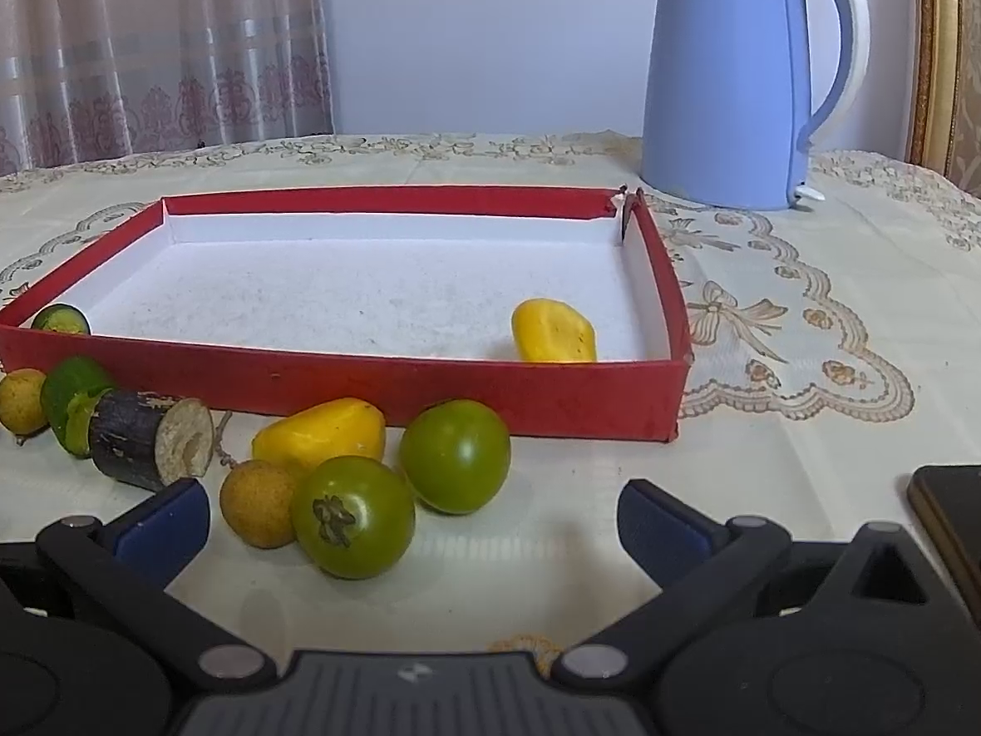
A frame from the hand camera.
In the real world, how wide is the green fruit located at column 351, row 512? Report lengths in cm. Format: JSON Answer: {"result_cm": 3.3}
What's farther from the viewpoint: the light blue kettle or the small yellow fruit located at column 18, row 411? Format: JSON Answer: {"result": "light blue kettle"}
